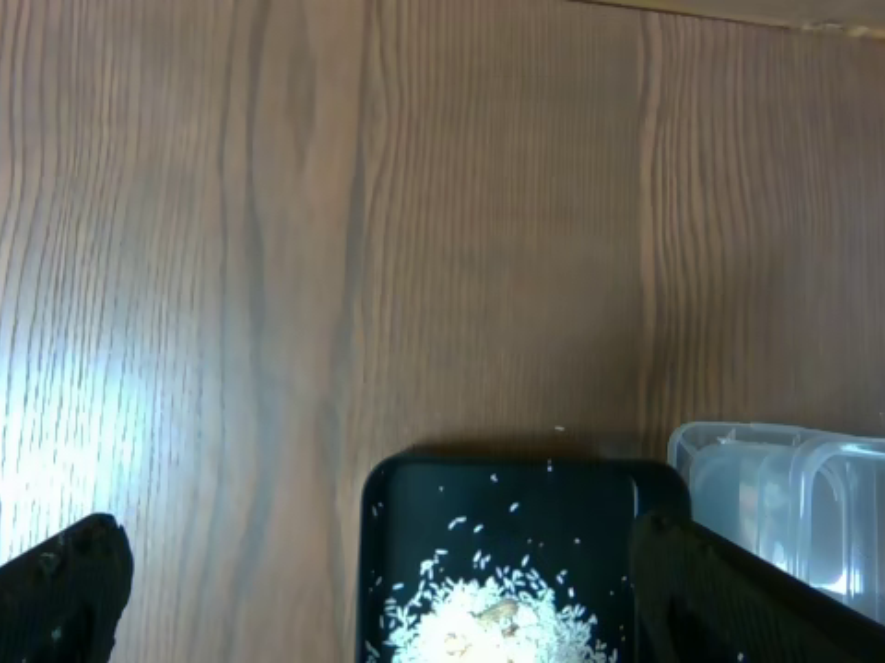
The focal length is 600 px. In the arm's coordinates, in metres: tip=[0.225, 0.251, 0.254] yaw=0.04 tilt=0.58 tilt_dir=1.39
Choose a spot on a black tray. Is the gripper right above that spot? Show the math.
Black tray: at (581, 498)
Spot straight below the gripper: (309, 438)
Gap right in the image ~ 0.169 m
Gap up in the image ~ -0.037 m
Image right, in the arm's axes = (cos(yaw), sin(yaw)) = (cos(0.04), sin(0.04)) = (0.999, 0.040)
Image up, in the arm's axes = (-sin(yaw), cos(yaw)) = (-0.040, 0.999)
Move = gap right * image right + gap up * image up = 0.169 * (0.999, 0.040) + (-0.037) * (-0.040, 0.999) = (0.170, -0.030) m
New position = tip + move = (0.225, 0.251) + (0.170, -0.030) = (0.395, 0.221) m
Length of the move = sqrt(0.170**2 + (-0.030)**2) = 0.173 m
Lined up (within 0.02 m)? 0.173 >= 0.02, so no
